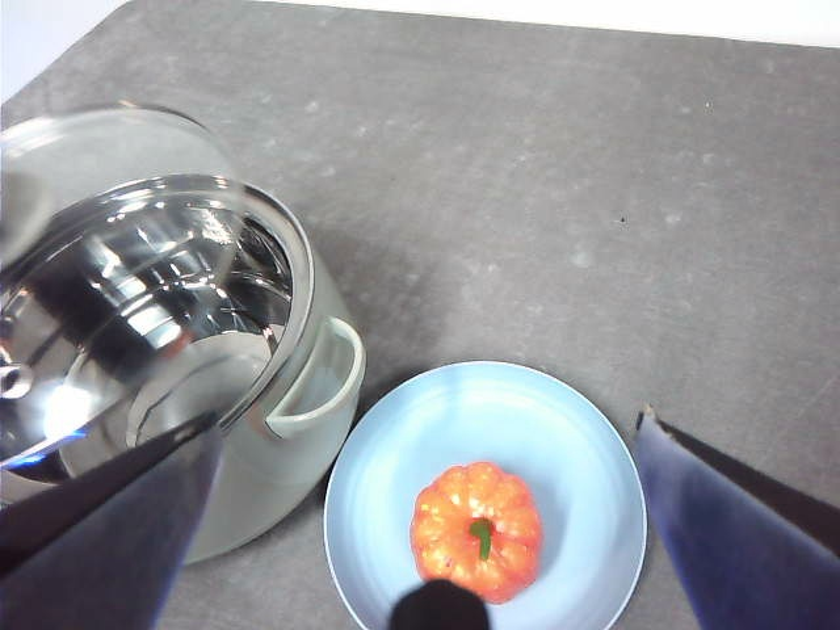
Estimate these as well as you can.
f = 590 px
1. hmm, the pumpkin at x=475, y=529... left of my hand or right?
right
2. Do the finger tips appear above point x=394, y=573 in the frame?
yes
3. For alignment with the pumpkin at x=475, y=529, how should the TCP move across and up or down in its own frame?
right by 2.5 centimetres and down by 15.8 centimetres
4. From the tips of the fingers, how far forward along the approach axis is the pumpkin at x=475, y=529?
14.7 centimetres
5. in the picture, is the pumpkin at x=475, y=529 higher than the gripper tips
no
